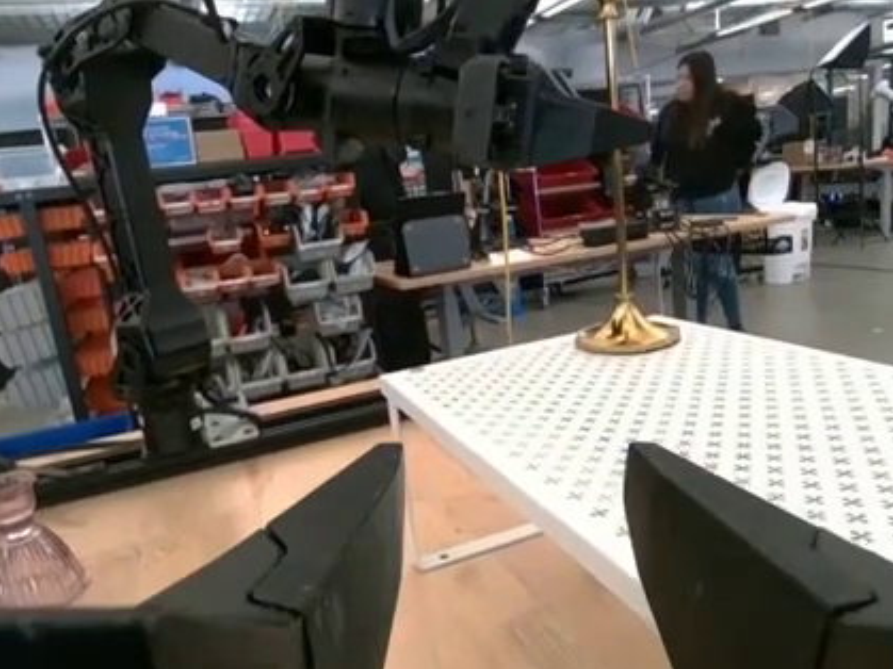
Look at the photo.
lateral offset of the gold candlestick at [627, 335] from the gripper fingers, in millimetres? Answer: 104 millimetres to the right to line up with the gold candlestick at [627, 335].
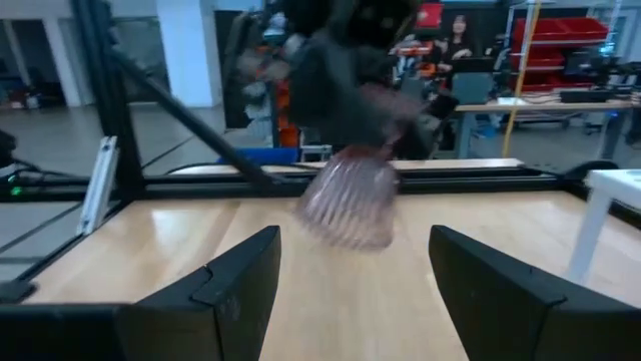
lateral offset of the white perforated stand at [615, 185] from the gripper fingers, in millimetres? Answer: 180 millimetres to the right to line up with the white perforated stand at [615, 185].
